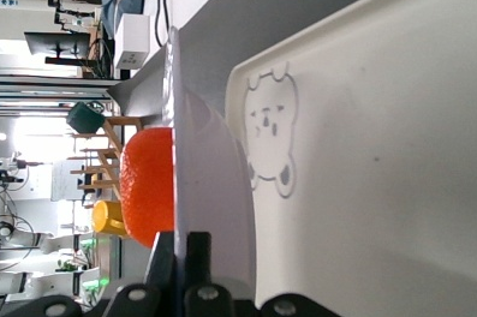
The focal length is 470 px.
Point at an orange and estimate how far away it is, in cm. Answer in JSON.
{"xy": [147, 190], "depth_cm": 22.4}
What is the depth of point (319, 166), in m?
0.297
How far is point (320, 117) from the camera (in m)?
0.297
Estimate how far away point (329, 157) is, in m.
0.284
